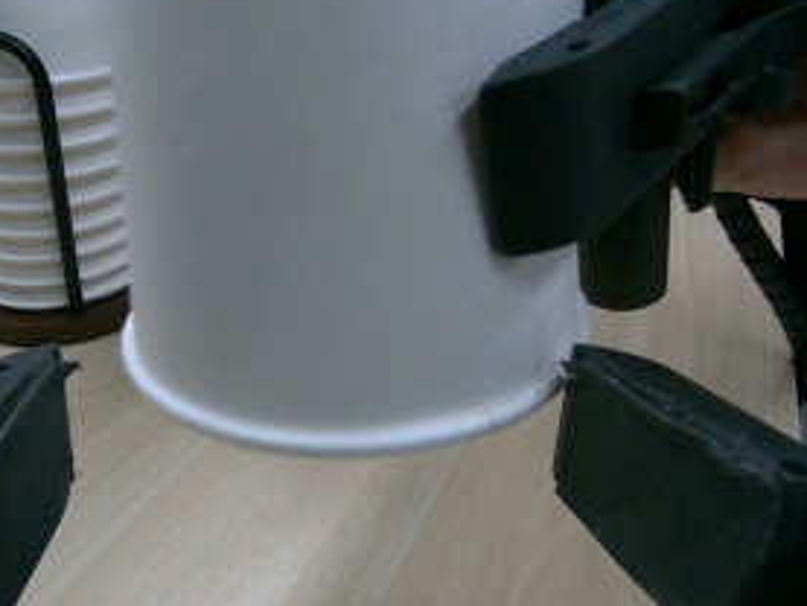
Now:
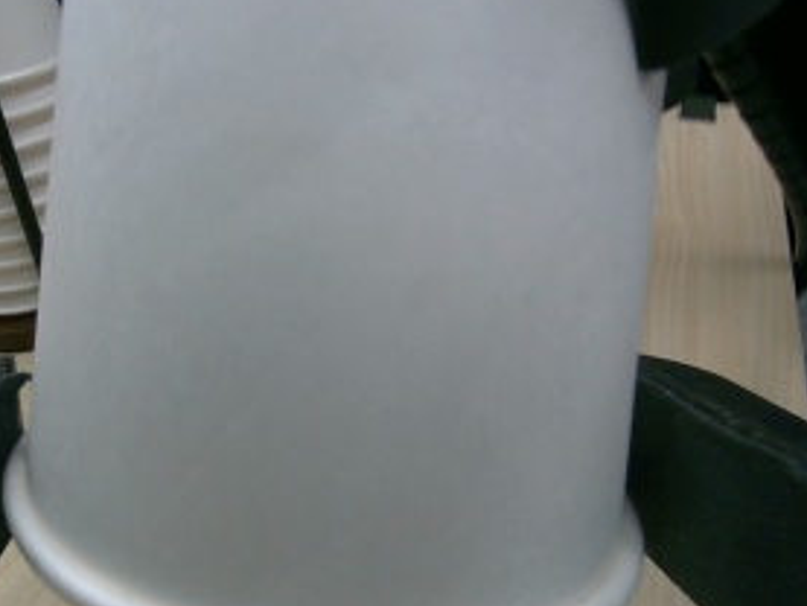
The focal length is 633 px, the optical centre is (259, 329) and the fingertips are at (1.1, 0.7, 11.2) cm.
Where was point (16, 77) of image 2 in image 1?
[74, 78]
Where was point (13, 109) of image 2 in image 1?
[66, 108]
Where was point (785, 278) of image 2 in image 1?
[785, 368]
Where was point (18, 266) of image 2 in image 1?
[47, 262]
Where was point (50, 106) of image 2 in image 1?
[107, 108]
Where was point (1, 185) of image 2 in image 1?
[42, 180]
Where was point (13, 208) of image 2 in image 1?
[50, 204]
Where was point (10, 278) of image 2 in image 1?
[36, 273]
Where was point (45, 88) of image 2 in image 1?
[100, 92]
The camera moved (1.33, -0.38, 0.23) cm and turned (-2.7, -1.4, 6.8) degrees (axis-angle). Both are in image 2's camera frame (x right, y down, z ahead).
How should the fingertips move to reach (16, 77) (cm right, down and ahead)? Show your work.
Match in image 1: (74, 78)
Lens distortion: small
Without the rotation = (74, 78) rotated by (2.7, 1.4, -6.8) degrees = (57, 68)
Disparity in x = 57 - 16 = 41 px
Pixels from centre = 57 - 259 = -202 px
Depth = (focal length * move right - pixels from centre * move ahead) / disparity = (633 * 1.33 - (-202) * 0.23) / 41 = (841.89 - (-46.46)) / 41 = 888.35 / 41 = 21.7 cm
Right of the camera = (x - centre x) * depth / focal length = (16 - 259) * 21.7 / 633 = -8.3 cm
Down from the camera = (y - centre y) * depth / focal length = (77 - 329) * 21.7 / 633 = -8.6 cm
Offset = (right, down, depth) - fingertips = (-8.3, -8.6, 21.7) - (1.1, 0.7, 11.2) = (-9.4, -9.3, 10.5) cm
If I closed now, would that point be between the fingertips? no
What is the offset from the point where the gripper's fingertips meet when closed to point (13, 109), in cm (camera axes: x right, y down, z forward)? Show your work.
Match in image 1: (66, 108)
Lens distortion: small
Without the rotation = (66, 108) rotated by (2.7, 1.4, -6.8) degrees = (53, 100)
Disparity in x = 53 - 13 = 40 px
Pixels from centre = 53 - 259 = -206 px
Depth = (focal length * move right - pixels from centre * move ahead) / disparity = (633 * 1.33 - (-206) * 0.23) / 40 = (841.89 - (-47.38)) / 40 = 889.27 / 40 = 22.2 cm
Right of the camera = (x - centre x) * depth / focal length = (13 - 259) * 22.2 / 633 = -8.6 cm
Down from the camera = (y - centre y) * depth / focal length = (109 - 329) * 22.2 / 633 = -7.7 cm
Offset = (right, down, depth) - fingertips = (-8.6, -7.7, 22.2) - (1.1, 0.7, 11.2) = (-9.7, -8.4, 11.0) cm
If I closed now, would that point be between the fingertips? no
